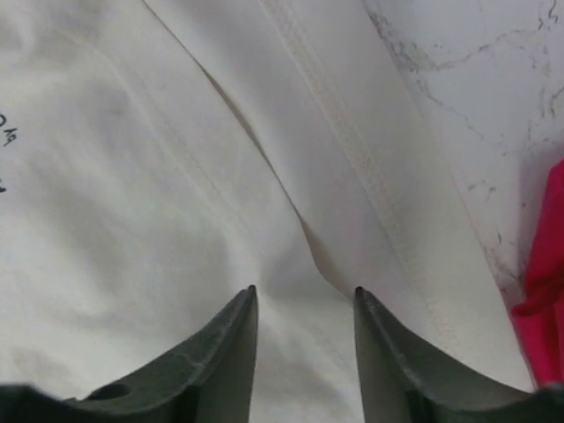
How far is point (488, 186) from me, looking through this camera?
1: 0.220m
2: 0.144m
2
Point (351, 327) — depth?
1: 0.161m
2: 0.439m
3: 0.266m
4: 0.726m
1
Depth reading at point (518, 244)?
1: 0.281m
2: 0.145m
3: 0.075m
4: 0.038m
2
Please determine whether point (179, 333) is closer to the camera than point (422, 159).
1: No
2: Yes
1
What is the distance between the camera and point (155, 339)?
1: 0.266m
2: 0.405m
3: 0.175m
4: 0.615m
3
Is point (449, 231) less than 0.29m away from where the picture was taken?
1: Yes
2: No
1
